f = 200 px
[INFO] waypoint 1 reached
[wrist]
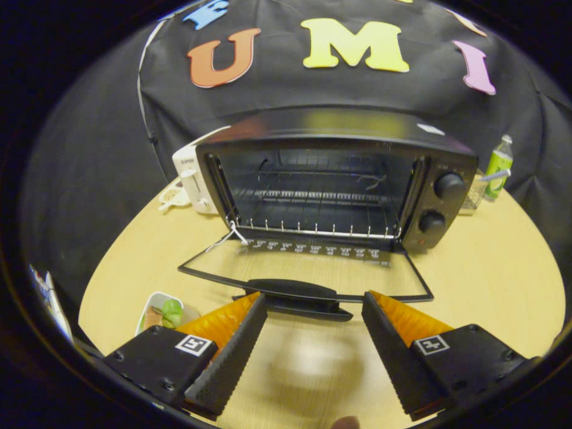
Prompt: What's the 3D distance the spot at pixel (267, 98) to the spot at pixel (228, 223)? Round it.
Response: approx. 53 cm

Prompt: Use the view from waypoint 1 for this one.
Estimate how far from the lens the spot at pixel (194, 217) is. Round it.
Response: approx. 44 cm

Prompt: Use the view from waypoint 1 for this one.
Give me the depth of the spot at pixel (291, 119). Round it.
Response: approx. 27 cm

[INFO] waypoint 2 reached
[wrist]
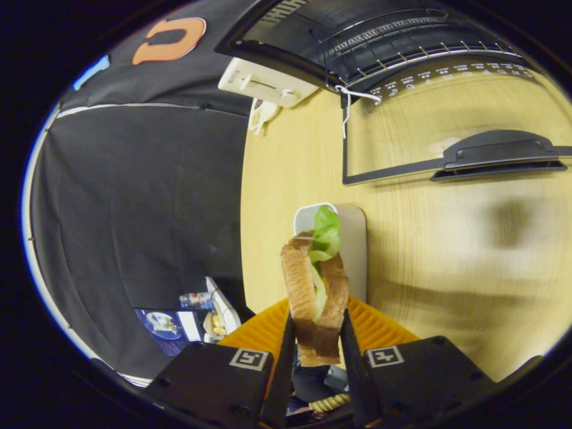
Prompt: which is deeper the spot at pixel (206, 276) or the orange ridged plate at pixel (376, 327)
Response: the spot at pixel (206, 276)

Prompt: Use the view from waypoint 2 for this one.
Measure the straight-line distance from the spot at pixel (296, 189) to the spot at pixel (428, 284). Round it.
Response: approx. 24 cm

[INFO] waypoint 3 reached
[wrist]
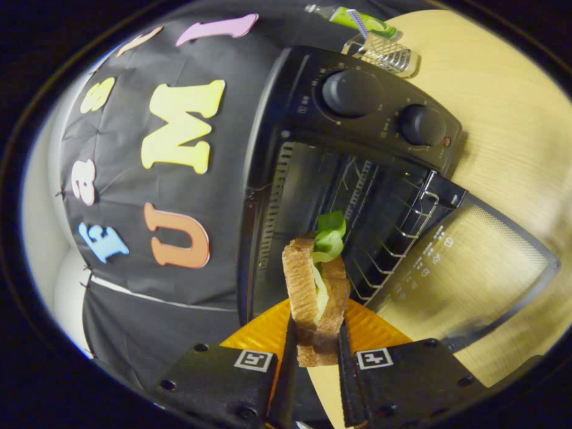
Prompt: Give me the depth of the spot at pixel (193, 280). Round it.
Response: approx. 77 cm

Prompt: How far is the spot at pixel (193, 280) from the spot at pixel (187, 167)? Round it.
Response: approx. 54 cm

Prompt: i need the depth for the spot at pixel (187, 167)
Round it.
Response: approx. 60 cm

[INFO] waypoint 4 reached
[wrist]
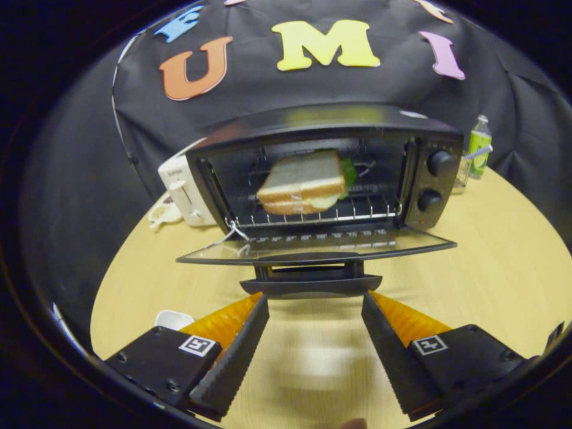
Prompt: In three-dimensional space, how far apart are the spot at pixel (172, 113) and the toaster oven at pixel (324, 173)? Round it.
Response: approx. 74 cm

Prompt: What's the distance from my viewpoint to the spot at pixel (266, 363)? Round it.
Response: approx. 14 cm

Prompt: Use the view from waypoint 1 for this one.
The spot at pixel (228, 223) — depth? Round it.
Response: approx. 32 cm

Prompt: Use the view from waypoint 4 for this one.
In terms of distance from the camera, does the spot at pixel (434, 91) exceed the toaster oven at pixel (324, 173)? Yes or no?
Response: yes

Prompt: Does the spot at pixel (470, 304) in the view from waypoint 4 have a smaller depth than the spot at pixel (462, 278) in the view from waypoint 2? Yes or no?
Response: no

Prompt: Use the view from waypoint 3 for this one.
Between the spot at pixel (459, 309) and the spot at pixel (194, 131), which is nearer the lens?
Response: the spot at pixel (459, 309)

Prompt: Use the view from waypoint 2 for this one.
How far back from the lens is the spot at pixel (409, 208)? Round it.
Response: approx. 16 cm

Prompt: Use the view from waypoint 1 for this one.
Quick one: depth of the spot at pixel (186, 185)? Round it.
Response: approx. 36 cm

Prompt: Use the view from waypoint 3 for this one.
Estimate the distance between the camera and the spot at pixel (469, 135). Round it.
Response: approx. 13 cm

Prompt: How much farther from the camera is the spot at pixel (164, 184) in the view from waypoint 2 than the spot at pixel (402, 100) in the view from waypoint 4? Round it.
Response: 24 cm

